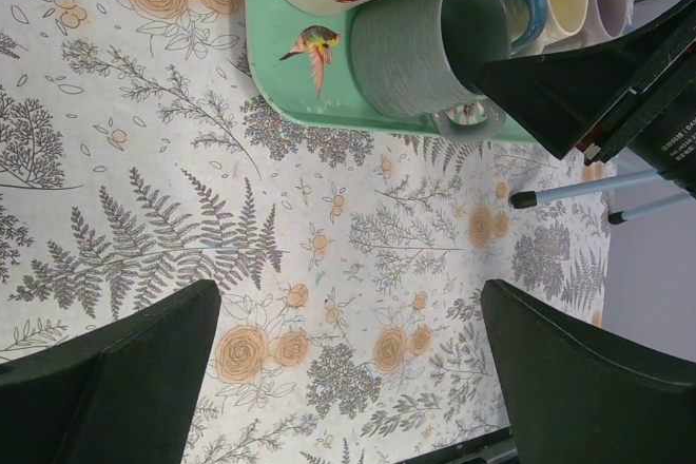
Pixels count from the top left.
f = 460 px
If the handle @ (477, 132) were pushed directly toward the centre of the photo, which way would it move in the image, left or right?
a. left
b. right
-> a
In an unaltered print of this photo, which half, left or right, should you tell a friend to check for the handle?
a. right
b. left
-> a
